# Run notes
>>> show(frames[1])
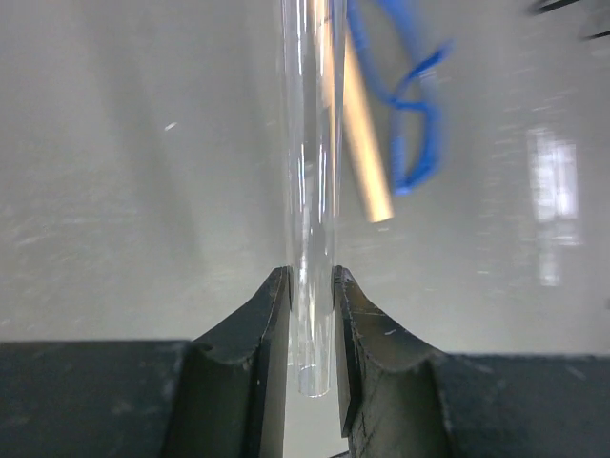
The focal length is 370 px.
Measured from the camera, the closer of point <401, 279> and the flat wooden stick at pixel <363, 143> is the flat wooden stick at pixel <363, 143>.
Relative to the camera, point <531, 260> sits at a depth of 347 millimetres.
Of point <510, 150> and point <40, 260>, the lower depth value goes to point <40, 260>.
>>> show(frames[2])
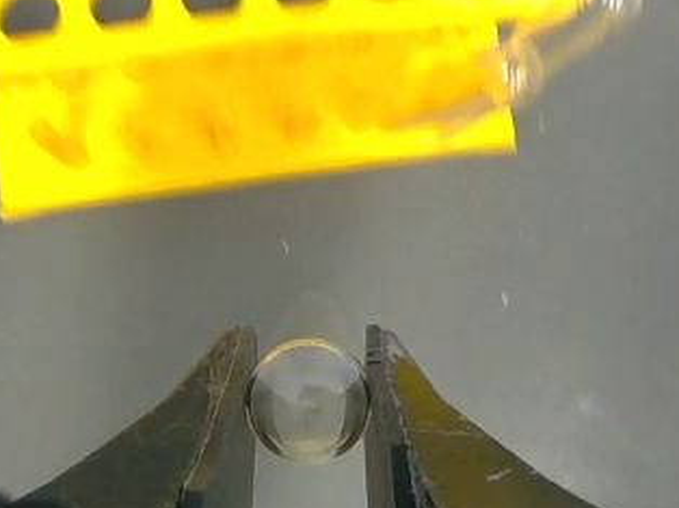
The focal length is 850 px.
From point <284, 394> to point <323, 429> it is 8 millimetres.
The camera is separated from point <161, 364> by 375 millimetres.
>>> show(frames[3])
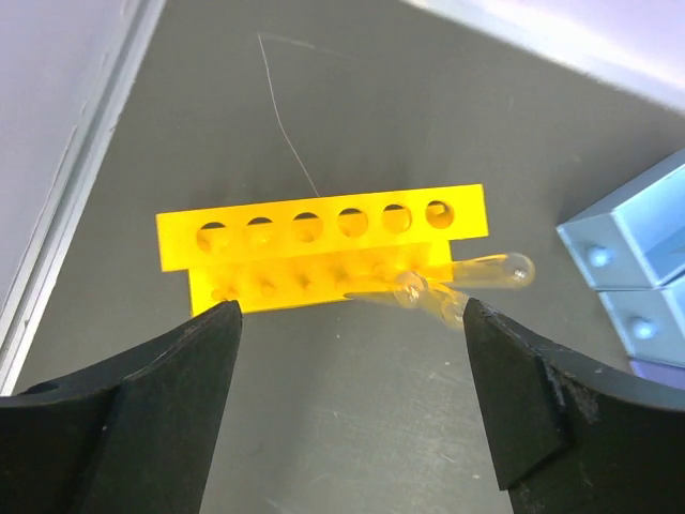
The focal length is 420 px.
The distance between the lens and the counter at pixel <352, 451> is 369 millimetres.
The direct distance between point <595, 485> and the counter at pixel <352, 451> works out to 329 millimetres.
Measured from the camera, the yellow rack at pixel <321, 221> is 292 millimetres away.
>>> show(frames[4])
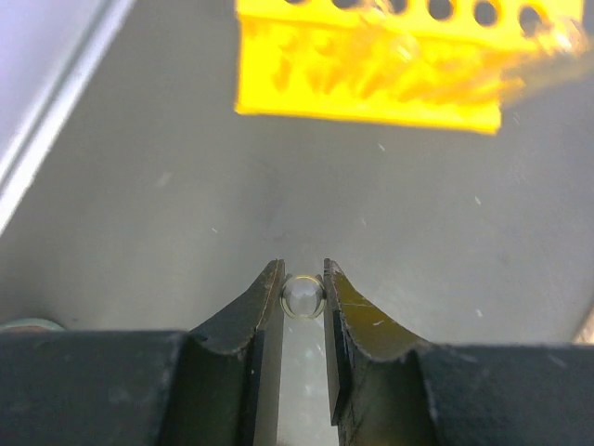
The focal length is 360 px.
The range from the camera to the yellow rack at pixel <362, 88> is 302 millimetres.
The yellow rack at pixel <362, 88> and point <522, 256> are 222 millimetres apart.
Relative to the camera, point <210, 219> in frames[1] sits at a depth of 249 millimetres.
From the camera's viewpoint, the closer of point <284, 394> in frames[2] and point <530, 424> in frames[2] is point <284, 394> in frames[2].
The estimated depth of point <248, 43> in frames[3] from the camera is 386 millimetres.
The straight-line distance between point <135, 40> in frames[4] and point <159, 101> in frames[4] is 54 millimetres.
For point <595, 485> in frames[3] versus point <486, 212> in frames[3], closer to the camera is point <595, 485> in frames[3].
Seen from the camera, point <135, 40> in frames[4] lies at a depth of 300 millimetres.
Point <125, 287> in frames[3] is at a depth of 356 millimetres.
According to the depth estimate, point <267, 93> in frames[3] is 384 millimetres from the camera.
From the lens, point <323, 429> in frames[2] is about 132 millimetres away.
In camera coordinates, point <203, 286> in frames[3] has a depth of 351 millimetres.
